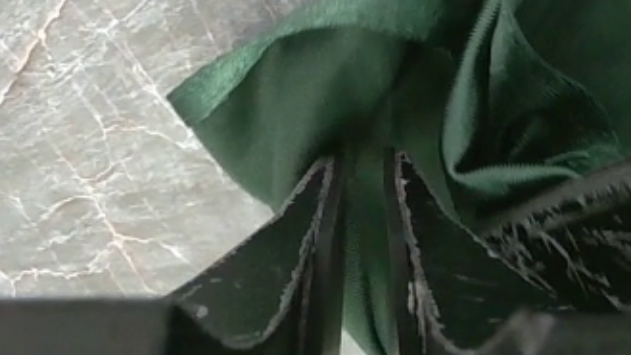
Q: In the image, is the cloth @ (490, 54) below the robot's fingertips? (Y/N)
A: N.
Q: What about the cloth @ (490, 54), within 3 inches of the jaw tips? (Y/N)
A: Y.
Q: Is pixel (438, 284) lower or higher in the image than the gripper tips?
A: Lower.
